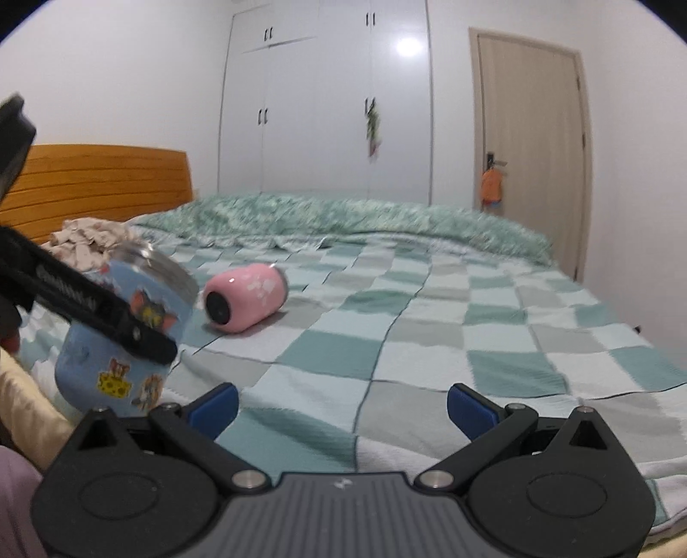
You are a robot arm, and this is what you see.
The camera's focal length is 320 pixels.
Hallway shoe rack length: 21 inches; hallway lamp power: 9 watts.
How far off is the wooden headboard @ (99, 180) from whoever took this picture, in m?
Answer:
1.22m
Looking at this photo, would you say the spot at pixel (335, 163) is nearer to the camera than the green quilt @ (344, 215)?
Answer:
No
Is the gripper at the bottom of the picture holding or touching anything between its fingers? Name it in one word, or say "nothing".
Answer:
Nothing
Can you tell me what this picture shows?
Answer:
A bedroom seen from behind an open black gripper, with a checked bedspread, a pink cylindrical object lying on the bed, a blue sticker-covered container held by another black gripper at the left, and a wardrobe and door in the background.
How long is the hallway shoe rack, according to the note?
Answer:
The hallway shoe rack is 21 inches long.
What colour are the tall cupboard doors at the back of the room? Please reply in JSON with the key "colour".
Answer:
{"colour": "white"}
